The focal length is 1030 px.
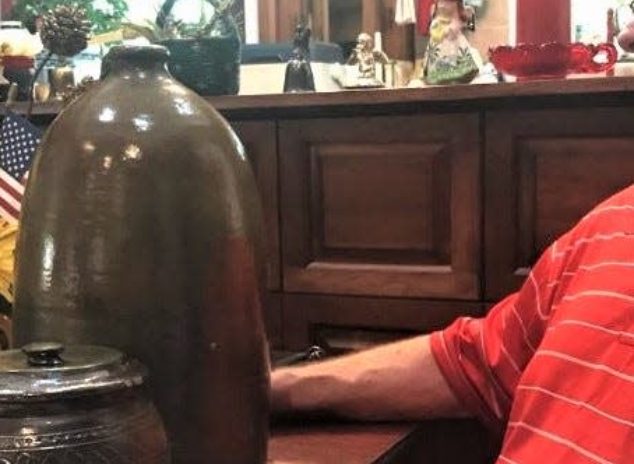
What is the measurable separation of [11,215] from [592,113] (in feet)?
2.53

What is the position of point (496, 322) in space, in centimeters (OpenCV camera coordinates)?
(20, 10, 116)

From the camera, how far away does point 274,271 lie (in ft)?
5.43

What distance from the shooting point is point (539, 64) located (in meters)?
1.51

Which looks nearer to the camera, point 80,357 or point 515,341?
point 80,357

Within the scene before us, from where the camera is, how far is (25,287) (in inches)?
33.4

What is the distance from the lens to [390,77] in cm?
272

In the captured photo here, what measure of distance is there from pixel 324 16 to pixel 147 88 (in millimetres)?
2342

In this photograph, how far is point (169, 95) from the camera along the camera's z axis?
0.86 meters

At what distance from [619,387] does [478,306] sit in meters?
0.60

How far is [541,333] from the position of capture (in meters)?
1.12

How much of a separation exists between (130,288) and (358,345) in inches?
32.6

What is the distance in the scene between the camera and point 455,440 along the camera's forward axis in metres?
1.44

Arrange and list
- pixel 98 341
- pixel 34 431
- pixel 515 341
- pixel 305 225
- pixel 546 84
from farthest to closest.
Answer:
pixel 305 225
pixel 546 84
pixel 515 341
pixel 98 341
pixel 34 431

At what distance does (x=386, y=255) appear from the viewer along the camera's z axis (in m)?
1.58

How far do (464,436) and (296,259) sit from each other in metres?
0.40

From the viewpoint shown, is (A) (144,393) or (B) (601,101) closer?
(A) (144,393)

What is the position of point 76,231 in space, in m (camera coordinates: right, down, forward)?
(-0.19, 0.00, 0.82)

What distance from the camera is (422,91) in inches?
57.6

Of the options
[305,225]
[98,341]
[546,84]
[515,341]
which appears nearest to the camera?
[98,341]

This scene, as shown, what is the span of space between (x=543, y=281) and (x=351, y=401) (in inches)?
10.0

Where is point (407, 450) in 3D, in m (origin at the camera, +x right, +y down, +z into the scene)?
(0.10, 0.23, 1.09)

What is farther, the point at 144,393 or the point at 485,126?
the point at 485,126
